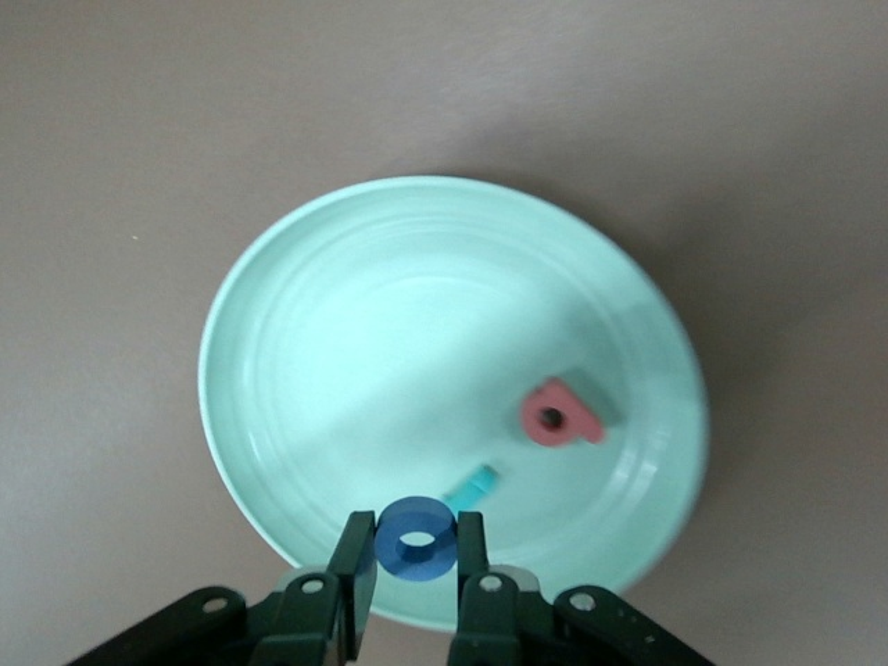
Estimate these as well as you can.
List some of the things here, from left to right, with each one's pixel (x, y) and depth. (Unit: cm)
1. mint green plate: [380, 343], 21.8 cm
2. cyan plastic piece: [483, 480], 23.1 cm

